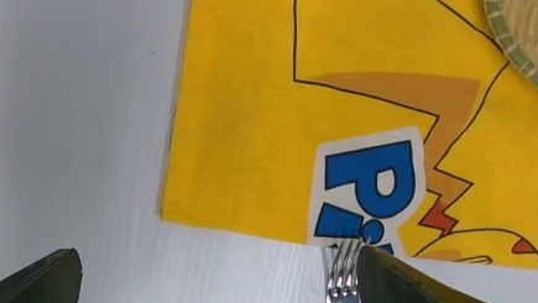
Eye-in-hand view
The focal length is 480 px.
**Pushing the cloth seen at (354, 104) from its left side in the image, would it travel toward the edge or the middle of the photo?**
the edge

**After giving the photo a quarter turn to the right, is the gripper below or above the fork seen at (344, 281)?**
above

